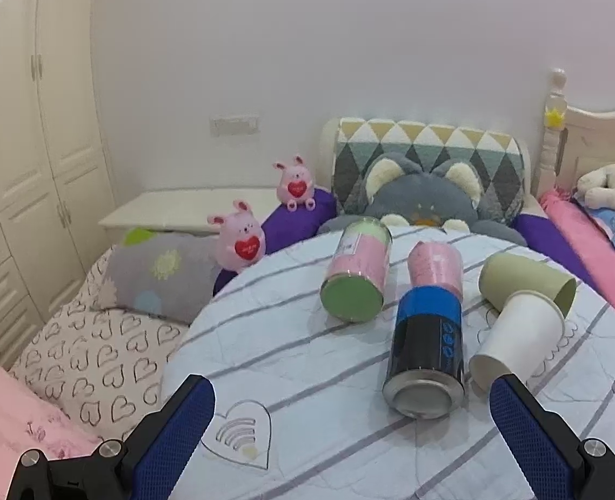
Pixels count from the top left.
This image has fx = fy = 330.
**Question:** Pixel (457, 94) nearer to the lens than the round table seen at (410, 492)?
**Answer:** no

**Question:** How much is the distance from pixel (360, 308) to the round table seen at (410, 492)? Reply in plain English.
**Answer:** Around 7 inches.

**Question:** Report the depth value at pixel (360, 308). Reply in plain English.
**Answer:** 13 inches or so.

